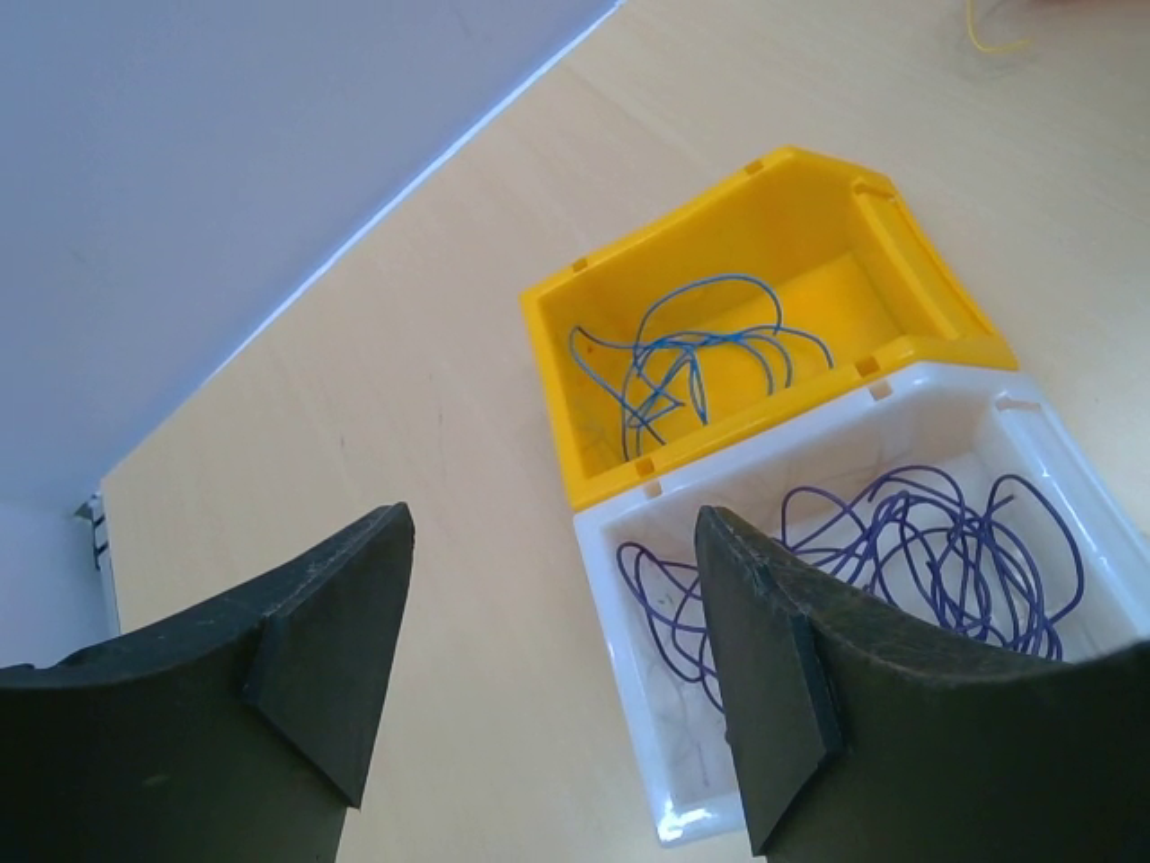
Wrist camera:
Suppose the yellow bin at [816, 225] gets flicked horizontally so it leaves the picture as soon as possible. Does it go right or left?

right

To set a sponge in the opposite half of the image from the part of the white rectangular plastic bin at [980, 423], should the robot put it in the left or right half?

left

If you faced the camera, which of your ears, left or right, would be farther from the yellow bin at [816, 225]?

right

